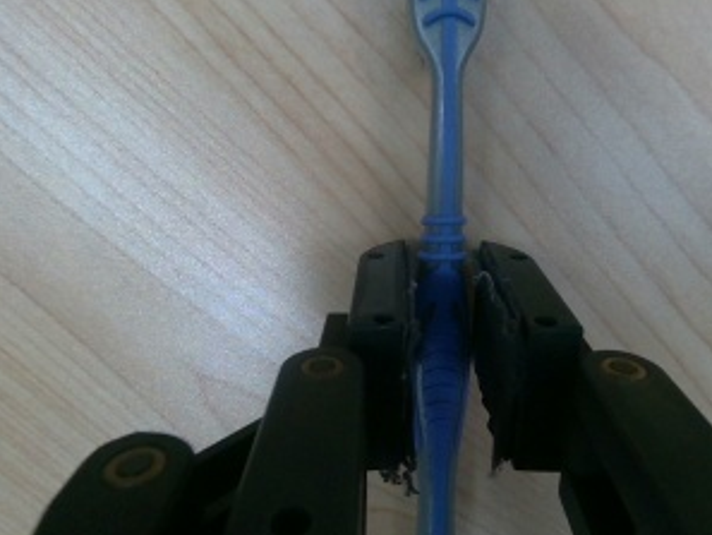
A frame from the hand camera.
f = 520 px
Looking at the slim blue plastic toothbrush located at 442,157 and point 111,502, the one further back is the slim blue plastic toothbrush located at 442,157.
Comparing how far point 358,368 and point 116,416 are from the camera, the farther is point 116,416.
Of point 288,394 and point 46,109, the one sitting further away is point 46,109.
Seen from the camera, point 118,77 lies at a depth of 0.103 m.
Point 682,188 lies at roughly 0.105 m from the camera.
